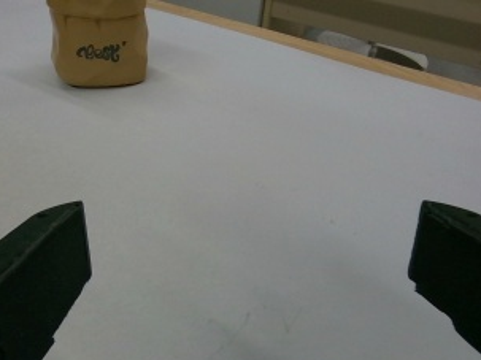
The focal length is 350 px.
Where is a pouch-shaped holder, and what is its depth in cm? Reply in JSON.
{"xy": [100, 34], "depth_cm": 26.4}
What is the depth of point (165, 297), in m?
0.16
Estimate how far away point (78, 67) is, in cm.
27.8
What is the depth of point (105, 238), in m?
0.18
